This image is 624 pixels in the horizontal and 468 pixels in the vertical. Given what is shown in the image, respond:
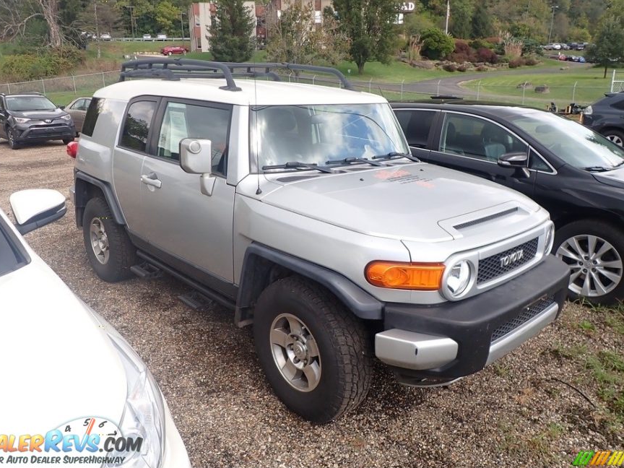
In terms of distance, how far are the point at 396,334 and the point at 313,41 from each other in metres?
42.0

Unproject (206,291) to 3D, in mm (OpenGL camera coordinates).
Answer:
(-777, -421, -3733)

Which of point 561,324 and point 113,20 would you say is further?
point 113,20

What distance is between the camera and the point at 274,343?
3.09 metres

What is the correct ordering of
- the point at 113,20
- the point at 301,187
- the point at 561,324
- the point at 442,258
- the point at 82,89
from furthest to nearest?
the point at 113,20 → the point at 82,89 → the point at 561,324 → the point at 301,187 → the point at 442,258

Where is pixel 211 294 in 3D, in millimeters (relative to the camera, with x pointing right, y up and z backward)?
(-731, -437, -3689)

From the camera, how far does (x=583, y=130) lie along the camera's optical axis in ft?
18.2

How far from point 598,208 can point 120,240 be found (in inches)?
168

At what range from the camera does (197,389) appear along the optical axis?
331cm

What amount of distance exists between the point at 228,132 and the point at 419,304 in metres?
1.73

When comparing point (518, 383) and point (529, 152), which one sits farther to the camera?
point (529, 152)

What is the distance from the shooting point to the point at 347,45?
52831 mm

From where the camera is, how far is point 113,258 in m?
4.77

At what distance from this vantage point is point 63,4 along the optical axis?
5405 cm

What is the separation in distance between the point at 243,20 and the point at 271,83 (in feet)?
175

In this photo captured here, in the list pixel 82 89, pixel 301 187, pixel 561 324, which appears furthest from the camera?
pixel 82 89

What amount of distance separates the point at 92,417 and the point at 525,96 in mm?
33910

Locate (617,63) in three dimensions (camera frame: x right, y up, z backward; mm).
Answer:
(32490, 18131, -54700)

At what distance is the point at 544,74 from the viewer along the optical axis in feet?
178

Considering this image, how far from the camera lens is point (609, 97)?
12.8 meters

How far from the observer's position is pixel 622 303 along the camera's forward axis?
4517 millimetres

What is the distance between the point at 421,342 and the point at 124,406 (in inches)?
54.4

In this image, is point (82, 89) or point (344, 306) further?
point (82, 89)
